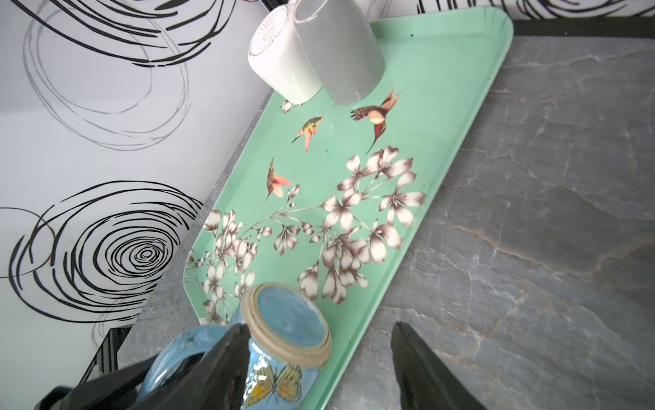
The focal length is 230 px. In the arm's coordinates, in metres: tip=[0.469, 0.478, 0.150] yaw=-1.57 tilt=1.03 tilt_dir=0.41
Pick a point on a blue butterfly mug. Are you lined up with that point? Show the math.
Blue butterfly mug: at (290, 347)
Going straight down, the gripper lands at: (403, 325)
Gap right in the picture ≈ -0.068 m
Gap up in the picture ≈ -0.013 m
Picture right, in the arm's axes = (cos(yaw), sin(yaw)) = (cos(-1.57), sin(-1.57)) = (0.001, -1.000)
Picture up, in the arm's axes = (-sin(yaw), cos(yaw)) = (1.000, 0.001)
Move = gap right · picture right + gap up · picture up = -0.068 · (0.001, -1.000) + (-0.013) · (1.000, 0.001) = (-0.013, 0.068) m
Target = tip + move = (0.469, 0.478) + (-0.013, 0.068) = (0.456, 0.546) m
Distance to move = √((-0.013)² + 0.068²) = 0.069 m
Lined up (within 0.02 m)? 0.069 ≥ 0.02, so no
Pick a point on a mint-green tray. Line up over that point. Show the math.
Mint-green tray: at (444, 52)
Going straight down, the gripper lands at: (403, 325)
Gap right in the picture ≈ 0.087 m
Gap up in the picture ≈ 0.248 m
Picture right, in the arm's axes = (cos(yaw), sin(yaw)) = (cos(-1.57), sin(-1.57)) = (0.001, -1.000)
Picture up, in the arm's axes = (-sin(yaw), cos(yaw)) = (1.000, 0.001)
Move = gap right · picture right + gap up · picture up = 0.087 · (0.001, -1.000) + 0.248 · (1.000, 0.001) = (0.248, -0.087) m
Target = tip + move = (0.469, 0.478) + (0.248, -0.087) = (0.717, 0.391) m
Distance to move = √(0.248² + (-0.087)²) = 0.263 m
Lined up to begin with (within 0.02 m)? 0.263 ≥ 0.02, so no
